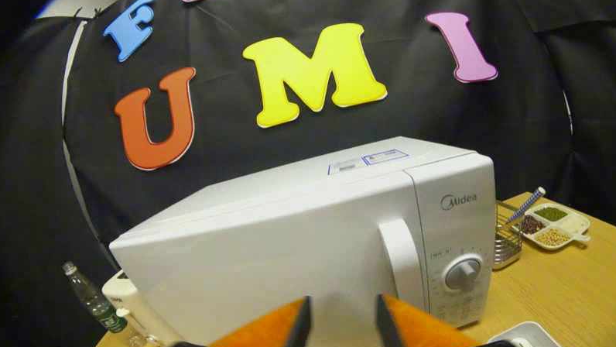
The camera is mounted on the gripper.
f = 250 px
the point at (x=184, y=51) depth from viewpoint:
23.3 in
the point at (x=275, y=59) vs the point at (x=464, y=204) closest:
The point at (x=464, y=204)
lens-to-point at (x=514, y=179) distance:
22.8 in
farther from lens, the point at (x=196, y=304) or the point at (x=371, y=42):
The point at (x=371, y=42)
